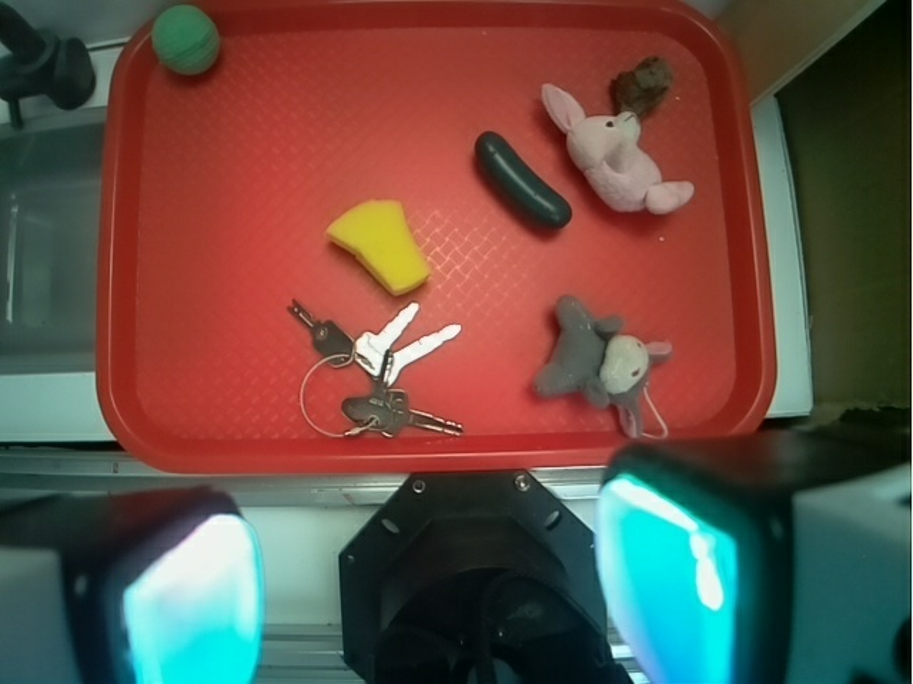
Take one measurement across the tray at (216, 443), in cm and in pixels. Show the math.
Actual span ~ 40.9 cm
Edge pixels: (100, 237), (763, 237)
Apparent span = 763 - 100 = 663 px
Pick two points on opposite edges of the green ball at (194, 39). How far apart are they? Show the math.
Actual span ~ 4.0 cm
Edge pixels: (151, 39), (220, 39)
Apparent span = 220 - 151 = 69 px
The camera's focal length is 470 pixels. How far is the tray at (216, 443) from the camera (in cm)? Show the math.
Depth = focal length * actual span / apparent span = 470 * 40.9 / 663 = 29.0 cm
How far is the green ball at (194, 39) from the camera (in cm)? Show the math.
Depth = focal length * actual span / apparent span = 470 * 4.0 / 69 = 27.2 cm
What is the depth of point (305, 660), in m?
0.272
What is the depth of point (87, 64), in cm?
28.5
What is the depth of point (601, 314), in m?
0.291
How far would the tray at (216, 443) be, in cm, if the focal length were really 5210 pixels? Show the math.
Depth = focal length * actual span / apparent span = 5210 * 40.9 / 663 = 321.4 cm
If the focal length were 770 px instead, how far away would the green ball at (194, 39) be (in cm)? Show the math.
Depth = focal length * actual span / apparent span = 770 * 4.0 / 69 = 44.6 cm
